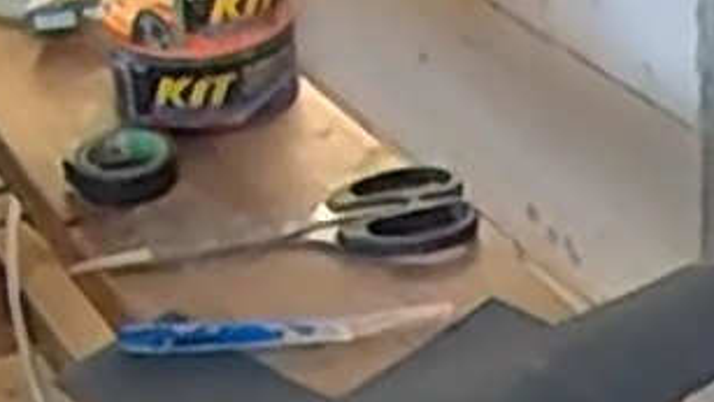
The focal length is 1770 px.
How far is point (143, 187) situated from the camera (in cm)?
93.2

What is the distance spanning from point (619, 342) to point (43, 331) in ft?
2.43

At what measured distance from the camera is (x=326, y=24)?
143.8 centimetres

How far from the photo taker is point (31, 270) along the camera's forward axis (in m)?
1.41

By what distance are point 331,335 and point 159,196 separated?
0.16 metres

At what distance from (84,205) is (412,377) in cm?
22.8

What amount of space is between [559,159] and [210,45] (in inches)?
17.12

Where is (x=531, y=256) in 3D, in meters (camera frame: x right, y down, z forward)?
(0.131, 0.042, 1.339)

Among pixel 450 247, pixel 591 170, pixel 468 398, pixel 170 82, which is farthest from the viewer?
pixel 591 170

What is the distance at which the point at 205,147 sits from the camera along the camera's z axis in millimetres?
964

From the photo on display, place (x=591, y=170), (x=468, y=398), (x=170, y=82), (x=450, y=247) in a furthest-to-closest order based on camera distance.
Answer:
(x=591, y=170) → (x=170, y=82) → (x=450, y=247) → (x=468, y=398)

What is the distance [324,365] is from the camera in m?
0.80

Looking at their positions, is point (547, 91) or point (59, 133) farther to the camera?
point (547, 91)

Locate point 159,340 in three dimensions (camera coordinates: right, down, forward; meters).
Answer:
(-0.091, 0.064, 0.814)

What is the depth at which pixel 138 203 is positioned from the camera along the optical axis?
92.7cm

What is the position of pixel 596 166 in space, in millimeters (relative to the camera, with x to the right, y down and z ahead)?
(174, -25, 1300)

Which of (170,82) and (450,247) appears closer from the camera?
(450,247)

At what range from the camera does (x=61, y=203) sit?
0.93 m

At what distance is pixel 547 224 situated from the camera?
132.7cm

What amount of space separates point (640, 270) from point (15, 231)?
0.49 meters

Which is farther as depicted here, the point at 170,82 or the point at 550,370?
the point at 170,82

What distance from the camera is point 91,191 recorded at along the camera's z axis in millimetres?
923

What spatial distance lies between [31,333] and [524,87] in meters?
0.44
